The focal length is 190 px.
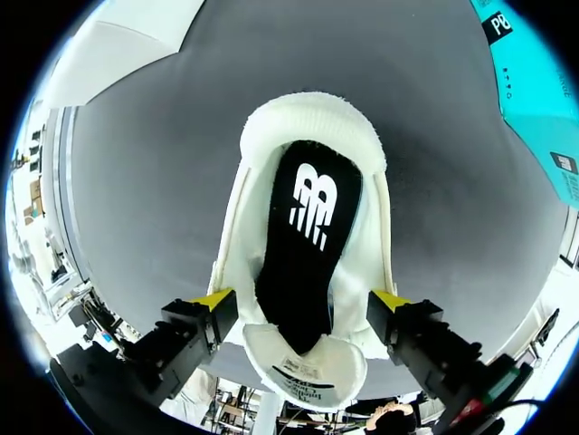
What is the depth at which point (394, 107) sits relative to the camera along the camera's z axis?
13.1 cm

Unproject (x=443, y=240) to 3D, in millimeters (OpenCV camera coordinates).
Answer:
(155, 19, 167)

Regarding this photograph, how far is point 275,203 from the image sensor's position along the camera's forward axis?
133 mm

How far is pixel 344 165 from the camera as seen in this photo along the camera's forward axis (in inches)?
4.48

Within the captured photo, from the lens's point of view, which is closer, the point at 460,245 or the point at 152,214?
the point at 460,245

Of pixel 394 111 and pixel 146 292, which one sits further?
pixel 146 292

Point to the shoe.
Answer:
(313,128)

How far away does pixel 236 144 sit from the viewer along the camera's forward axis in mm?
156

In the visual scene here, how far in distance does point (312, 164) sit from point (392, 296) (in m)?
0.09

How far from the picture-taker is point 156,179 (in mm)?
175

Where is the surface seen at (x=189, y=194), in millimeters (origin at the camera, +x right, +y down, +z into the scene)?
(-123, -31, 177)

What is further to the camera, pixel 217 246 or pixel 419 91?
pixel 217 246

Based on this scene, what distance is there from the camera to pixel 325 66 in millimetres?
124

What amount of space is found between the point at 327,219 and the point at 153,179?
21.2cm

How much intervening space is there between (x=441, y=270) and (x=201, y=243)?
0.942 ft

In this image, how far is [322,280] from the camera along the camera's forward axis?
0.475 feet

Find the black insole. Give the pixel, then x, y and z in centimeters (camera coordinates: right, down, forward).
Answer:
(298,282), at (-0.3, 4.7, 14.8)

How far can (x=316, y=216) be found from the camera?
0.13 metres

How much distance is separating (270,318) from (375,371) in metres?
0.29
